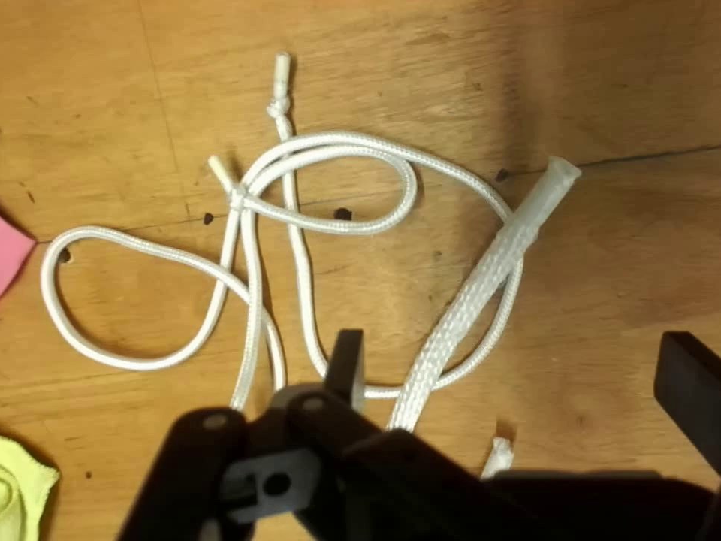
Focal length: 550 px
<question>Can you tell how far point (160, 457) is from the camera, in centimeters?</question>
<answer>10.0 centimeters</answer>
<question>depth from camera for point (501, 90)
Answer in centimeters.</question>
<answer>23.7 centimeters</answer>
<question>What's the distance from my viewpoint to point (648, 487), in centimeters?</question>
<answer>8.9 centimeters</answer>
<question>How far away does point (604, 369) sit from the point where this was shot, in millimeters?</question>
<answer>252 millimeters</answer>
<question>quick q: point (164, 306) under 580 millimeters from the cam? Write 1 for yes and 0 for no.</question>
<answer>1</answer>
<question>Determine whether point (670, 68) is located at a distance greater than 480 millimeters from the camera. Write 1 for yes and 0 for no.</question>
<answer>0</answer>
